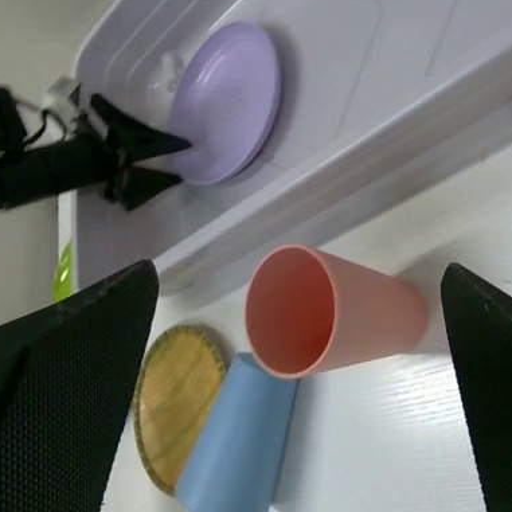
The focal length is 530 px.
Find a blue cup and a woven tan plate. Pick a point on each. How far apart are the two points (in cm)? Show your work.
Blue cup: at (227, 483), depth ≈ 43.6 cm
Woven tan plate: at (182, 372), depth ≈ 59.9 cm
Difference across the image ≈ 9.0 cm
Depth difference = 59.9 − 43.6 = 16.3 cm
Total distance = √(difference across the image² + depth difference²) = √(9.0² + 16.3²) = 18.6 cm
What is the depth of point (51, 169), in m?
0.533
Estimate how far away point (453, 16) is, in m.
0.446
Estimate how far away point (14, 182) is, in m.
0.502
